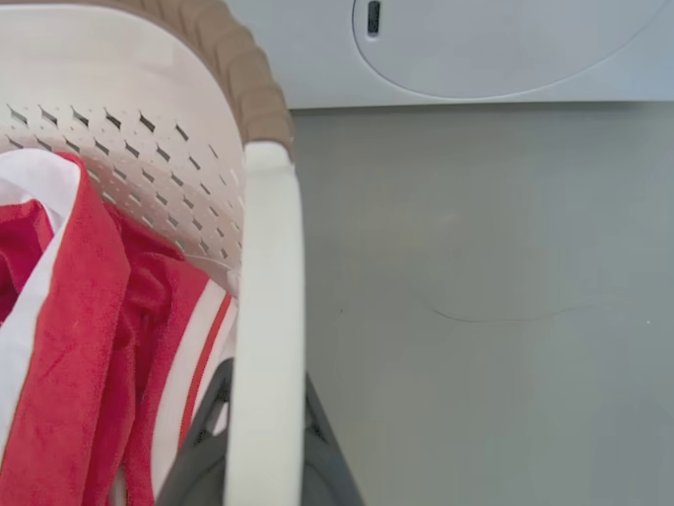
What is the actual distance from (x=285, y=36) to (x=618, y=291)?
7.90 inches

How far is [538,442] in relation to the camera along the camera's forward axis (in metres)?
0.237

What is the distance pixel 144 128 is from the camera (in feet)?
0.493

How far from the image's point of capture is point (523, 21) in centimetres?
22.0

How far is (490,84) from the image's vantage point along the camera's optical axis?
0.261 m

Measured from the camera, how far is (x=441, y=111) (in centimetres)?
29.6

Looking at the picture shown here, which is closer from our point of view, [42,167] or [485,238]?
[42,167]

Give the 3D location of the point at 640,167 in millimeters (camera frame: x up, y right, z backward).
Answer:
(44, 156, -282)

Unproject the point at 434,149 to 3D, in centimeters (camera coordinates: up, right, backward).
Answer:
(5.7, 5.3, -28.8)

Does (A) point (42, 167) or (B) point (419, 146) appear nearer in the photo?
(A) point (42, 167)

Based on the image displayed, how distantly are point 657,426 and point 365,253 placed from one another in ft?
0.508

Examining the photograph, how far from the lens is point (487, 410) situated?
242 mm

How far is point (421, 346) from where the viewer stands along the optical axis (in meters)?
0.253

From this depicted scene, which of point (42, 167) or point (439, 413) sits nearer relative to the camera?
point (42, 167)

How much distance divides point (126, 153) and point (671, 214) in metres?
0.264

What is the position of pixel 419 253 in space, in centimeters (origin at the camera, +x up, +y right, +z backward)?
(-0.1, 4.3, -26.8)

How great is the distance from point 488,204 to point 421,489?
0.490ft

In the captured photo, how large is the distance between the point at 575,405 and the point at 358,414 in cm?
10.0

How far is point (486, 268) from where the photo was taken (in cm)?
26.5

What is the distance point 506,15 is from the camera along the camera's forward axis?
21.6 cm

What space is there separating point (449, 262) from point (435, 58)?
0.100m
